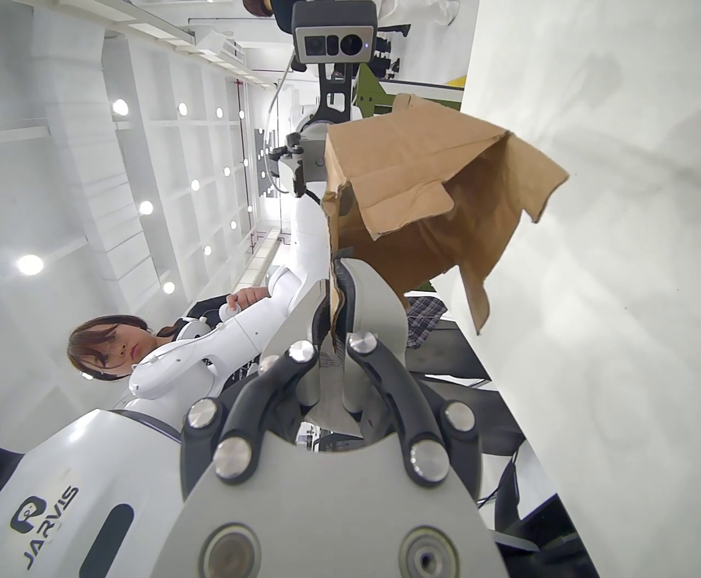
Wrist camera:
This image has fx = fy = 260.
How far into the scene is the spot at [235, 432], counting from the camera?
Answer: 0.061 m.
Checking: how far is the spot at [568, 63] from my camera right now?
Answer: 0.230 m.
Relative to the camera, is the spot at [409, 324] farther off than the spot at [394, 346]?
Answer: Yes.
Give me the range from the camera to the spot at [542, 291].
Answer: 0.280 m.
